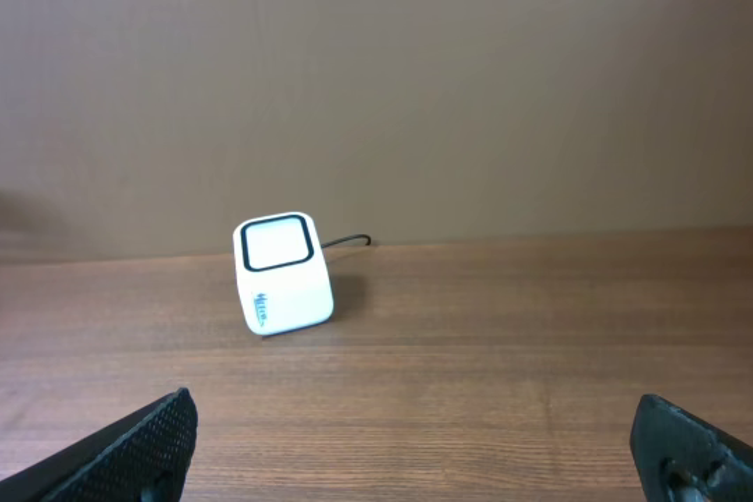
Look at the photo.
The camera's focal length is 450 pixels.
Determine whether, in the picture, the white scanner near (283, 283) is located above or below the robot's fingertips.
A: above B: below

A: above

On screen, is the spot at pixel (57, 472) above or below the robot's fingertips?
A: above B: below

B: below

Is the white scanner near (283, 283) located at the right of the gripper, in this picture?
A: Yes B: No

B: No

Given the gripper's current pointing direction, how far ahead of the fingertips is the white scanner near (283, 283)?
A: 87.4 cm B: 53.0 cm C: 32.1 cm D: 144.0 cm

C: 32.1 cm

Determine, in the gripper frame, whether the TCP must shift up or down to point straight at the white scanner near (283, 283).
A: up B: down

B: down

